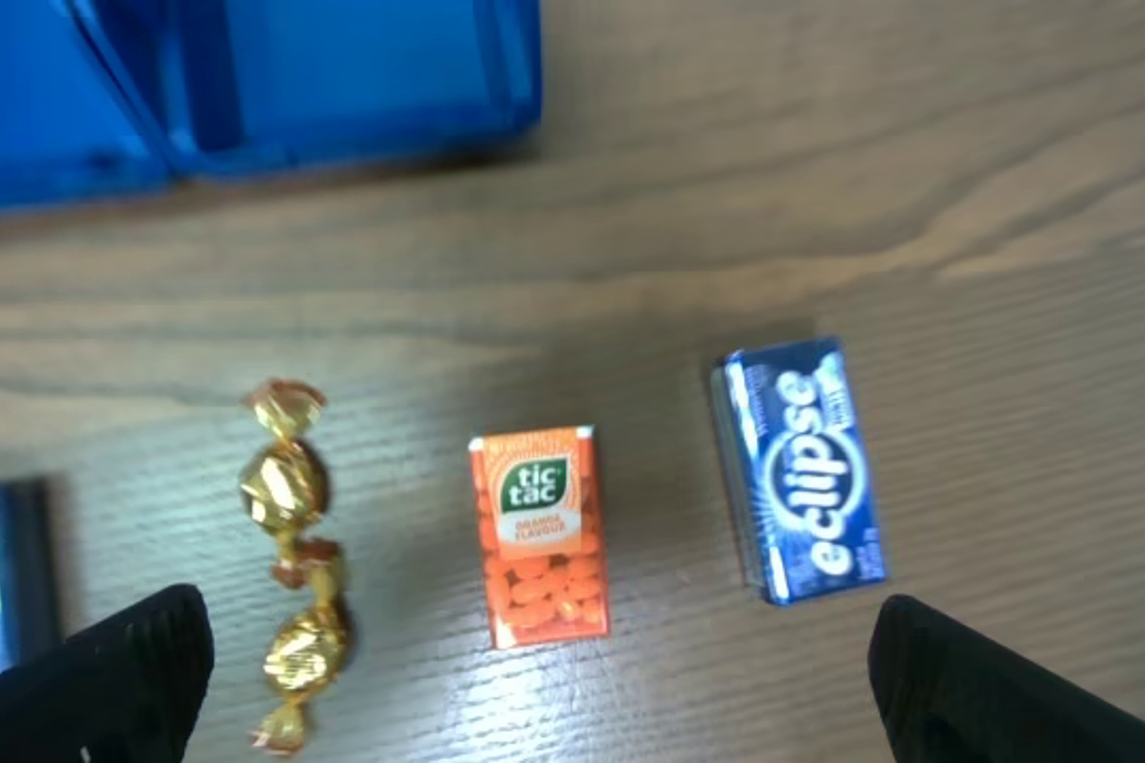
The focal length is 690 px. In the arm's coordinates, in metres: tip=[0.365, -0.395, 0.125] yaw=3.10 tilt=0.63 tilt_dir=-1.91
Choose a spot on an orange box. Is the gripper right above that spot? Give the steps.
Orange box: pixel (541, 537)
Spot straight below the gripper: (469, 543)
Offset right in the picture: about 0.021 m
Offset up in the picture: about 0.004 m
Picture right, in the arm's axes = (cos(yaw), sin(yaw)) = (cos(3.10), sin(3.10)) = (-0.999, 0.042)
Picture up, in the arm's axes = (-sin(yaw), cos(yaw)) = (-0.042, -0.999)
Move = offset right * picture right + offset up * picture up = 0.021 * (-0.999, 0.042) + 0.004 * (-0.042, -0.999) = (-0.021, -0.003) m
Goal = tip + move = (0.365, -0.395) + (-0.021, -0.003) = (0.344, -0.398) m
Length of the move = sqrt((-0.021)^2 + (-0.003)^2) = 0.021 m
Lined up (within 0.02 m)? 0.021 >= 0.02, so no
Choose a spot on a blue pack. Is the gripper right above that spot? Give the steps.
Blue pack: pixel (802, 503)
Spot straight below the gripper: (469, 543)
Offset right in the picture: about 0.099 m
Offset up in the picture: about 0.015 m
Picture right, in the arm's axes = (cos(yaw), sin(yaw)) = (cos(3.10), sin(3.10)) = (-0.999, 0.042)
Picture up, in the arm's axes = (-sin(yaw), cos(yaw)) = (-0.042, -0.999)
Move = offset right * picture right + offset up * picture up = 0.099 * (-0.999, 0.042) + 0.015 * (-0.042, -0.999) = (-0.100, -0.011) m
Goal = tip + move = (0.365, -0.395) + (-0.100, -0.011) = (0.265, -0.406) m
Length of the move = sqrt((-0.100)^2 + (-0.011)^2) = 0.101 m
Lined up (within 0.02 m)? 0.101 >= 0.02, so no
